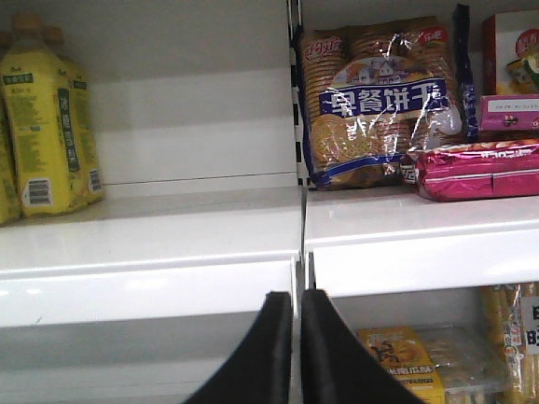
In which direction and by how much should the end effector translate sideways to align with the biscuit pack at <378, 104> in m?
0.096 meters to the right.
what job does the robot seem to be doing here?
picking or stocking shelf items
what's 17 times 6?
17 times 6 is 102.
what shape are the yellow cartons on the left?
tall rectangular boxes with caps
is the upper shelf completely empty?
No, there are several packaged items on it.
